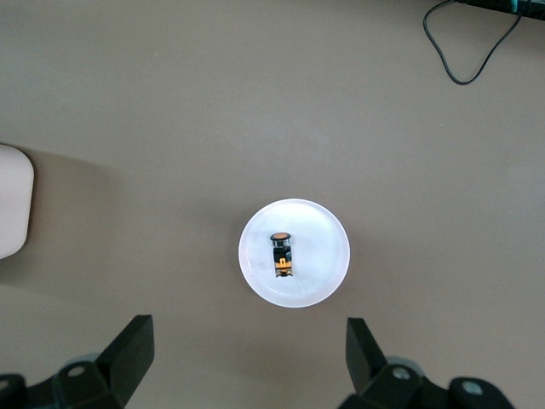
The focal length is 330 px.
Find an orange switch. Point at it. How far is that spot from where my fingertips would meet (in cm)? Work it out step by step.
Where the fingertips would meet: at (252, 325), depth ≈ 16.4 cm
Orange switch: at (280, 251), depth ≈ 53.3 cm
Ahead = object depth − fingertip depth = 53.3 − 16.4 = 36.9 cm
Right of the fingertips ≈ 2.1 cm
Down from the fingertips ≈ 1.4 cm
Straight-line distance = √(ahead² + right² + down²) = √(36.9² + 2.1² + 1.4²) = 37.0 cm
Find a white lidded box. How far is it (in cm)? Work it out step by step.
Location: (14, 200)
Opposite edges: (17, 149), (17, 251)
Size in the image = 251 − 149 = 102 px
Physical size ≈ 18.0 cm
Distance = focal length × physical size ÷ size in the image = 330 × 18.0 ÷ 102 = 58.2 cm
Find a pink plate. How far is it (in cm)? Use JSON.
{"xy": [324, 273], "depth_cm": 56.3}
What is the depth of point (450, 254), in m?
0.549
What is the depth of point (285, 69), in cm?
53.9
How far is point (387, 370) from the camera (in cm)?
10.8
